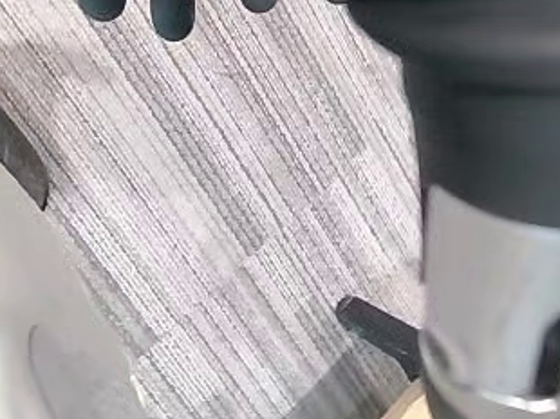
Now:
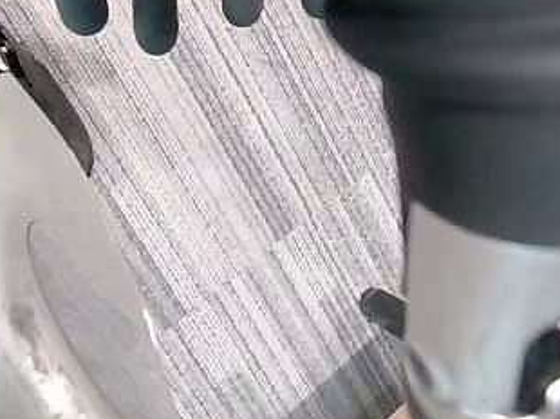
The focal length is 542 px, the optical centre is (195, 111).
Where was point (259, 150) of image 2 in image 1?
[224, 165]
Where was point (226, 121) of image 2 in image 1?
[188, 138]
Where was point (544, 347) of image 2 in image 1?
on the gripper
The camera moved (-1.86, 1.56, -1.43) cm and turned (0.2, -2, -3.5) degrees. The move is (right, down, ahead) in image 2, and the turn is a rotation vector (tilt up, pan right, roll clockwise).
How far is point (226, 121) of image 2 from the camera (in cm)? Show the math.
Match in image 1: (188, 138)
Lens distortion: small
With the camera's turn undone = (188, 138) rotated by (-0.2, 2, 3.5) degrees = (205, 140)
Disparity in x = 205 - 226 = -21 px
Pixels from centre = 205 - 195 = 10 px
Depth = (focal length × move right - pixels from centre × move ahead) / disparity = (542 × (-1.86) - 10 × (-1.43)) / (-21) = (-1008.12 - (-14.3)) / (-21) = -993.82 / (-21) = 47.3 cm
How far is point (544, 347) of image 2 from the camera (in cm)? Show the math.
Match in image 1: it moves with the camera, so can't triangulate
Depth by eye ≈ 5.2 cm
